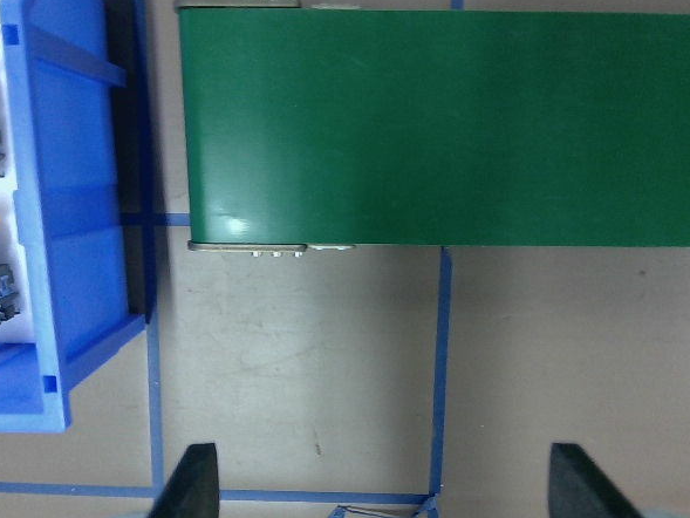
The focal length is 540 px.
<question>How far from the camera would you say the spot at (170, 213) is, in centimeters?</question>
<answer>43.2 centimeters</answer>
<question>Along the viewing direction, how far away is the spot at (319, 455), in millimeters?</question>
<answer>467 millimeters</answer>
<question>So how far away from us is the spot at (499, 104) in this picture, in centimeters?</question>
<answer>35.3 centimeters</answer>
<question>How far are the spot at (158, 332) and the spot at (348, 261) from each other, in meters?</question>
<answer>0.167 meters</answer>
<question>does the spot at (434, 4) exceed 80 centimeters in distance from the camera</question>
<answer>No</answer>
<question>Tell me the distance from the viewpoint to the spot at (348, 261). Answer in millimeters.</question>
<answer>439 millimeters</answer>
